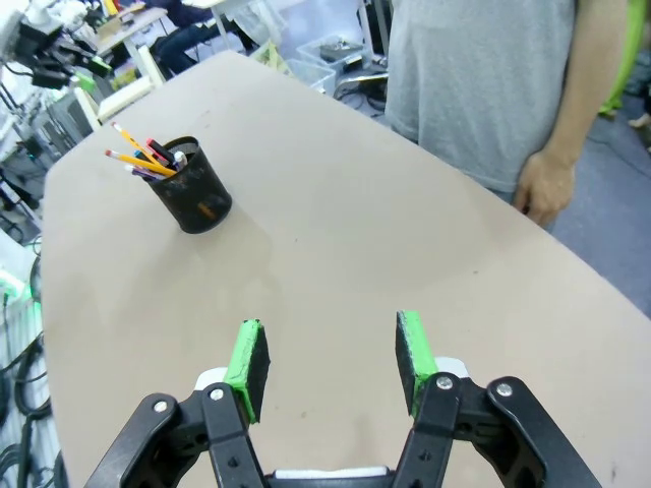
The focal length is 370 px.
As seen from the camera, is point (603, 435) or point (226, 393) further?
point (603, 435)

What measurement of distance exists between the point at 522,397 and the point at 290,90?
25.05 inches

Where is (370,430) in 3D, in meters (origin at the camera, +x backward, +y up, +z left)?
(-0.277, -0.146, -0.036)

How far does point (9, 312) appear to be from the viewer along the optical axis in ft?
2.191

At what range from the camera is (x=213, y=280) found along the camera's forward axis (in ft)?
1.333

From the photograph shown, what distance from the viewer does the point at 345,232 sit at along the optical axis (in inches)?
15.83

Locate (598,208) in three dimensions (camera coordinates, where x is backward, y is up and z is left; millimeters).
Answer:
(-1227, 179, -1124)

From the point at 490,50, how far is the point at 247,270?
1.377 feet

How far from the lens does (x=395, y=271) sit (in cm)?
35.9

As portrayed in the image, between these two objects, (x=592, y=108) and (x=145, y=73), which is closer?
(x=592, y=108)

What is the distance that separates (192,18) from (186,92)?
6.810 ft

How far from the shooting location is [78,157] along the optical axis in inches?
28.62

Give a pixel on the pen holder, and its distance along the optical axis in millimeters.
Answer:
(194,185), 409 millimeters

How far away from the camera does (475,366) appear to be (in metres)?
0.286

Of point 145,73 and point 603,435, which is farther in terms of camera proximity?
point 145,73

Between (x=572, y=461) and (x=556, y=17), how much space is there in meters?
0.468

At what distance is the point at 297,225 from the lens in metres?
0.425

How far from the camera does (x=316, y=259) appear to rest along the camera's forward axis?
0.390m
